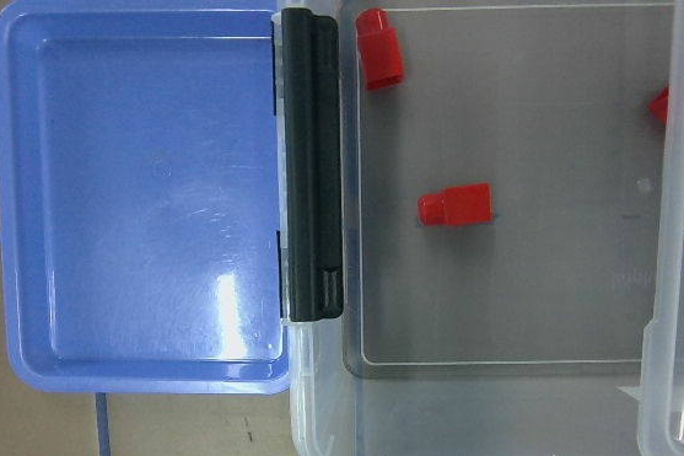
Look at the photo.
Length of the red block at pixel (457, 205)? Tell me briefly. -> I'd put the red block at pixel (457, 205) at 5.8 centimetres.
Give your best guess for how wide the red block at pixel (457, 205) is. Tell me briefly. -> Roughly 3.1 centimetres.
